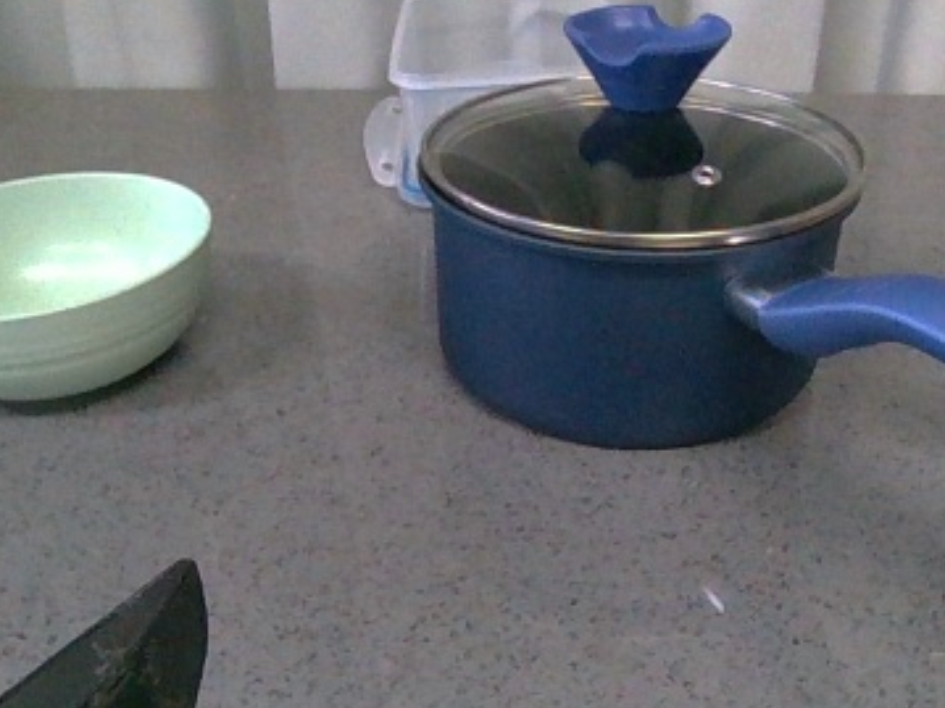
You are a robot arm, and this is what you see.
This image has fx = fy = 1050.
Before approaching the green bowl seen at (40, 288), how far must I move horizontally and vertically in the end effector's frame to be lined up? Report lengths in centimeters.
left by 23.1 centimeters, then down by 14.0 centimeters
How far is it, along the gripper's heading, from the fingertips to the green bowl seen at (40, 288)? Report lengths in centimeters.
34.7 centimeters
